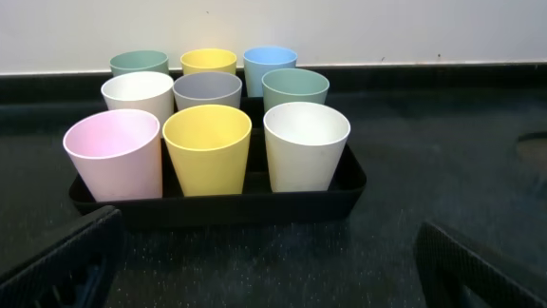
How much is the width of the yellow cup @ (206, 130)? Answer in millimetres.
63

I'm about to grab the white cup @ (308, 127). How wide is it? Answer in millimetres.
64

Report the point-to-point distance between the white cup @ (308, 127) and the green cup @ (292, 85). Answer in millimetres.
84

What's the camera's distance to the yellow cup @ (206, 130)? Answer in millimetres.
296

